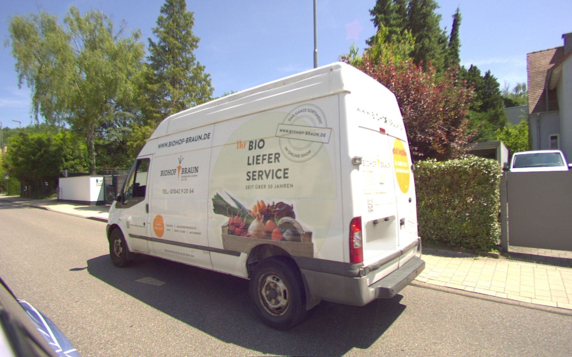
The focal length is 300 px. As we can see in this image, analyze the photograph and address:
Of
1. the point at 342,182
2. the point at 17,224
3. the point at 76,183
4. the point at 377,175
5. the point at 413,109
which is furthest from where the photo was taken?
the point at 76,183

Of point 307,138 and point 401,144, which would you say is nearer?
point 401,144

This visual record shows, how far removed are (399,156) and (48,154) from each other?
31.8 m

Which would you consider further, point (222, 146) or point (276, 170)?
point (222, 146)

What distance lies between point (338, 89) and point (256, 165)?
3.70 ft

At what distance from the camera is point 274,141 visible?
306 centimetres

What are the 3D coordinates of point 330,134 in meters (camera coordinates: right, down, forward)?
(0.44, -0.37, 2.67)

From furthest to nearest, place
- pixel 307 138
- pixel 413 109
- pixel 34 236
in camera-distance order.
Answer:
1. pixel 34 236
2. pixel 307 138
3. pixel 413 109

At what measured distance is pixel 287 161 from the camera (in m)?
2.92

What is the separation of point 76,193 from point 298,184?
22.5 metres

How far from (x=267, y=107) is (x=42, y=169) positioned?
1204 inches

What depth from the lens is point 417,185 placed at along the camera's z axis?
84.3 inches

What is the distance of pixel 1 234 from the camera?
901 cm

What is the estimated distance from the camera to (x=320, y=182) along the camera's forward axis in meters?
2.65

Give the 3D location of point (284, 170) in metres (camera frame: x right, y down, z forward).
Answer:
(0.03, -0.07, 2.95)

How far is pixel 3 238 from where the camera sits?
27.0 feet

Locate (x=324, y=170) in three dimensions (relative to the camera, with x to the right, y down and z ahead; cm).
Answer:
(39, -6, 266)

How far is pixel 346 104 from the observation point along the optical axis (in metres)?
2.57

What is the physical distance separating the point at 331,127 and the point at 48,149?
105ft

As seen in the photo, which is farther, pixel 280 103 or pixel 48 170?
pixel 48 170

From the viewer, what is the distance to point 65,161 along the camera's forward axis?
2726cm

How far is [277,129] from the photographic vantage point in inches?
120

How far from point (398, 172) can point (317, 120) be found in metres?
0.89
